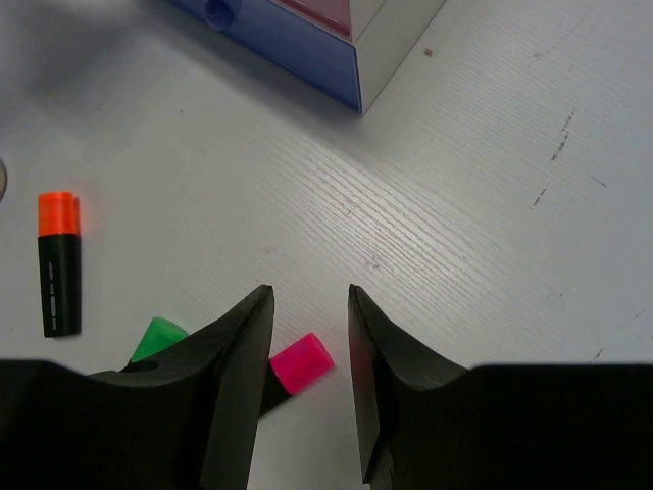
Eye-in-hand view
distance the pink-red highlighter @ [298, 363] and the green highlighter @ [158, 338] 95 millimetres.
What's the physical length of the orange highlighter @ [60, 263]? 104 millimetres.
